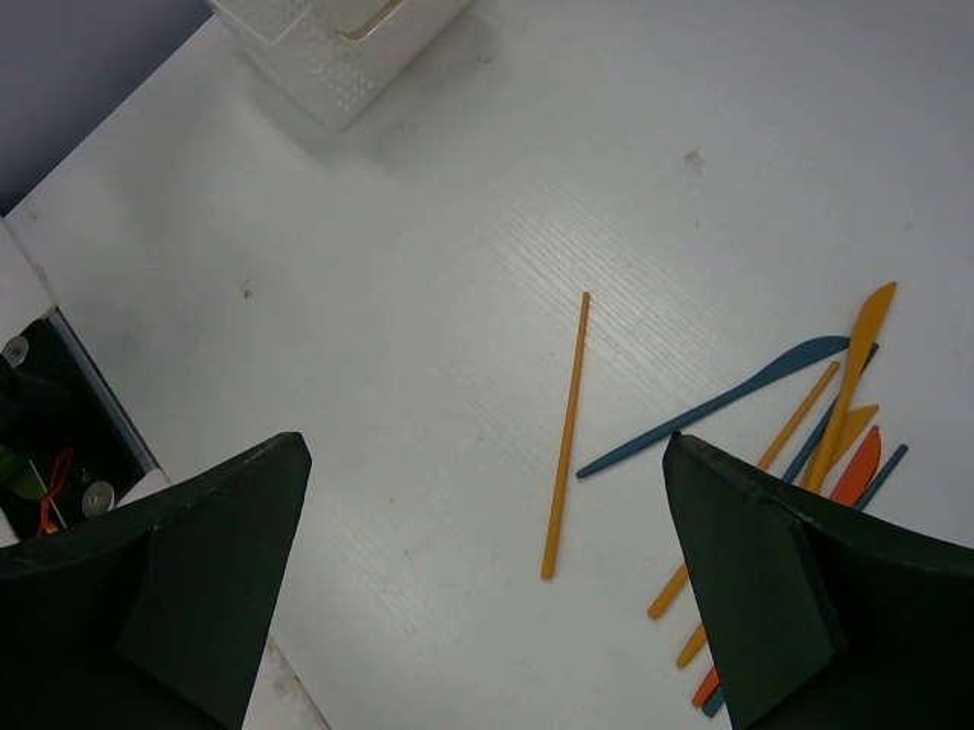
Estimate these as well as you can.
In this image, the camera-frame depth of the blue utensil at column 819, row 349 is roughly 36.2 cm.
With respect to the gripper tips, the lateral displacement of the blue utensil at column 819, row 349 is 20.4 cm to the right.
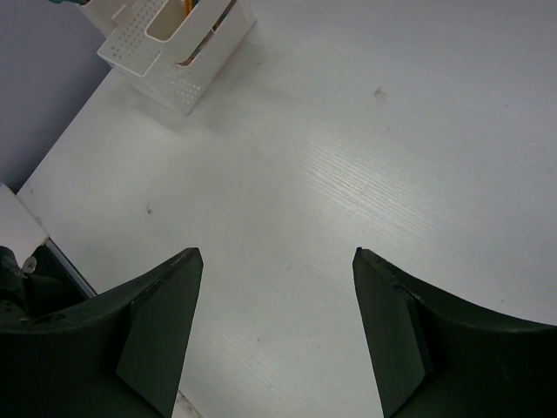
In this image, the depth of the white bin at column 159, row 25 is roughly 42.2 cm.
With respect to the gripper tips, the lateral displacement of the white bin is 14.6 cm to the left.
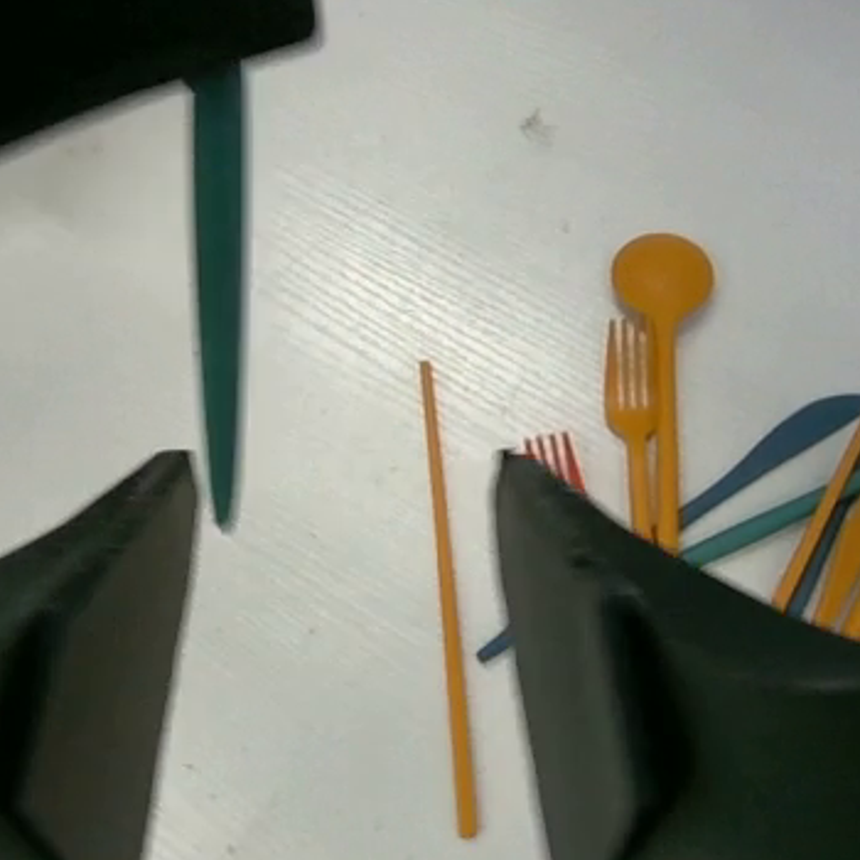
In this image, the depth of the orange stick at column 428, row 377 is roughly 41.9 cm.
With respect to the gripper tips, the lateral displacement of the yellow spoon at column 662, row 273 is 13.4 cm to the right.
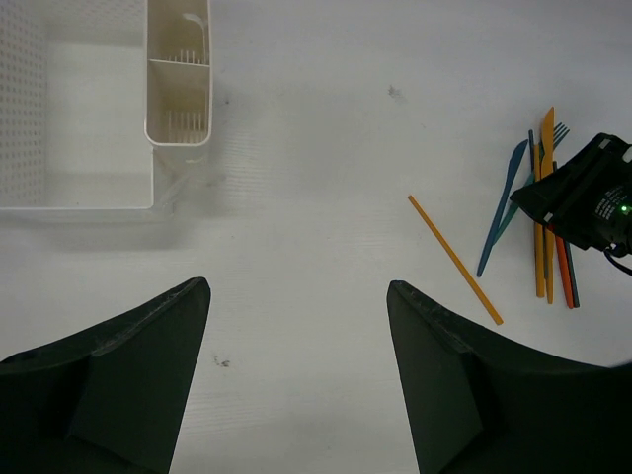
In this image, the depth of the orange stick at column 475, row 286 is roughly 45.1 cm.
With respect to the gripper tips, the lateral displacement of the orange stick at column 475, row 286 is 19.6 cm to the right.
